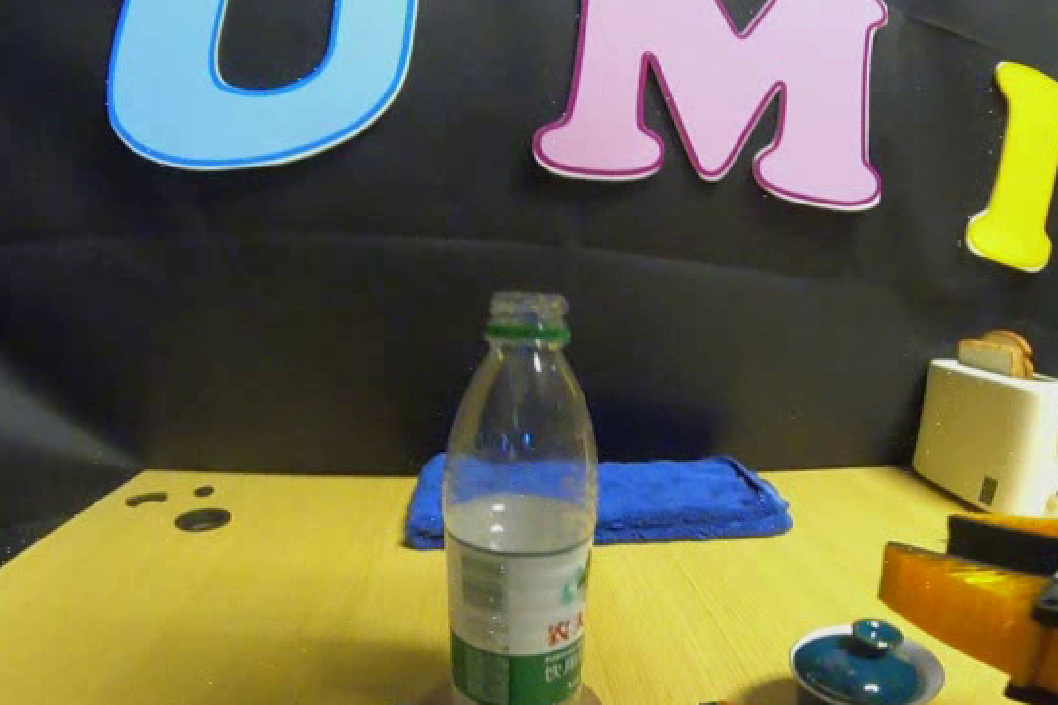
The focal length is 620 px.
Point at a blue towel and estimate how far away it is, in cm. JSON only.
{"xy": [700, 499], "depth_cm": 53.9}
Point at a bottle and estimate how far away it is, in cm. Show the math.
Position in the image: (517, 454)
Edges: (445, 520), (595, 520)
Size in pixels = 595 − 445 = 150 px
Physical size ≈ 5.6 cm
Depth = focal length × physical size / size in pixels = 620 × 5.6 / 150 = 23.1 cm
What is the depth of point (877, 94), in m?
0.47
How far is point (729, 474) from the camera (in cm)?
59.8
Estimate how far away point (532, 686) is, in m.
0.24
